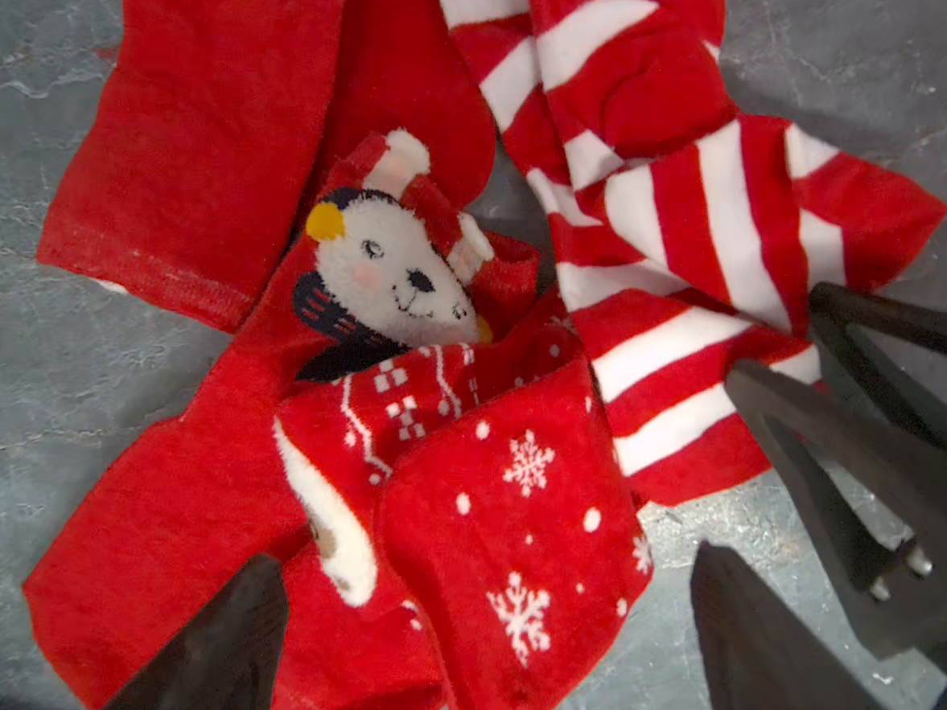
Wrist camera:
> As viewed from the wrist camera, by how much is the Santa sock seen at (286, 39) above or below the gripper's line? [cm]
Up 7.6cm
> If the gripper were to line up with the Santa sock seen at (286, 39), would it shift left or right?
Left
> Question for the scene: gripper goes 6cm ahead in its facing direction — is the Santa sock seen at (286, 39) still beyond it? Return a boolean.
True
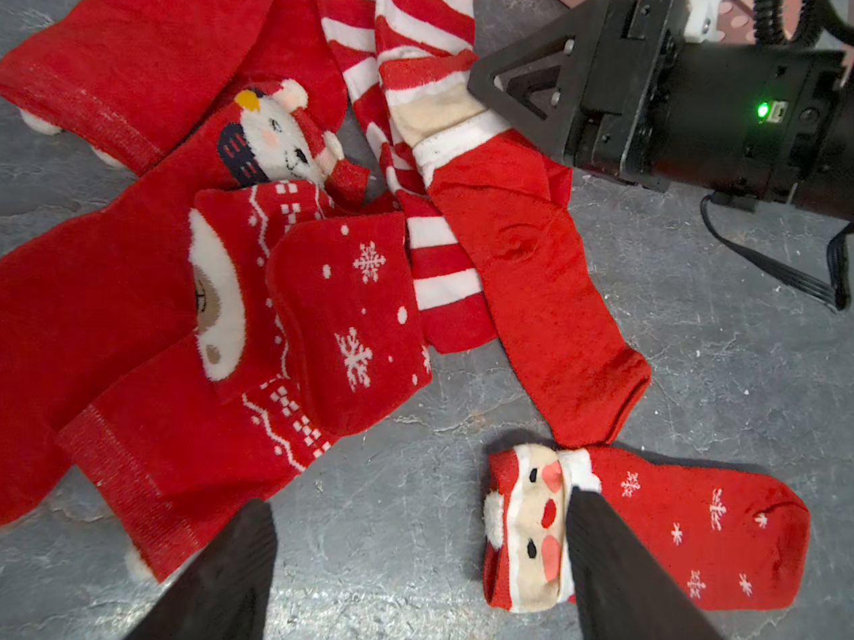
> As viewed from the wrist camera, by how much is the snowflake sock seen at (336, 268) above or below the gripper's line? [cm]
Up 0.3cm
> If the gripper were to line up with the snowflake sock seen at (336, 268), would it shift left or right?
Left
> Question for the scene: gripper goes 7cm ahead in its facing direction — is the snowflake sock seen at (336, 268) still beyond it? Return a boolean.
True
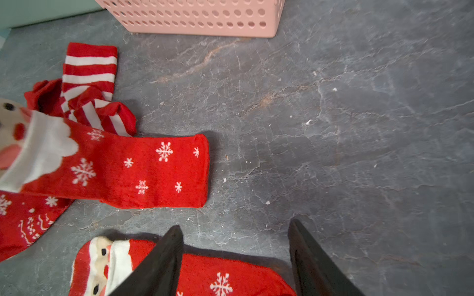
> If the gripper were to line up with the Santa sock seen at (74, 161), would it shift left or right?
Left
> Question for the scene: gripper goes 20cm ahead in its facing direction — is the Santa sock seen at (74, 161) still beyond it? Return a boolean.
False
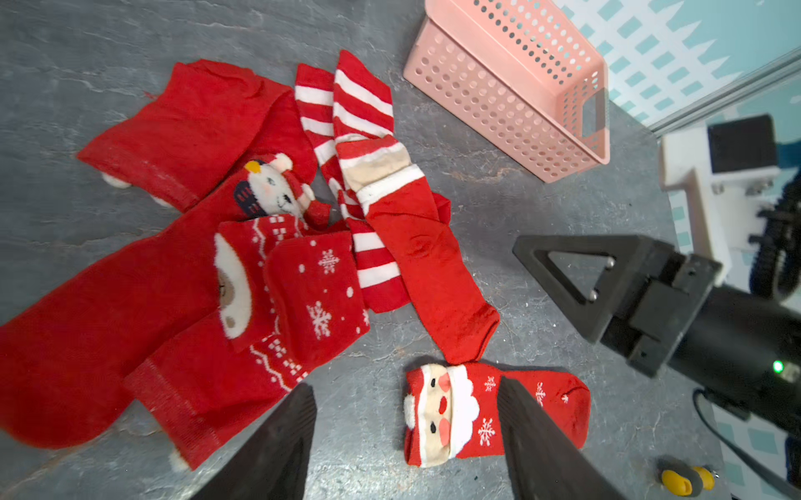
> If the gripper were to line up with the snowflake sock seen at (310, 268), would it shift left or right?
Left
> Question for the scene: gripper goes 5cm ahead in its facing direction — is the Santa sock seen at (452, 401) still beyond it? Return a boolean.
True
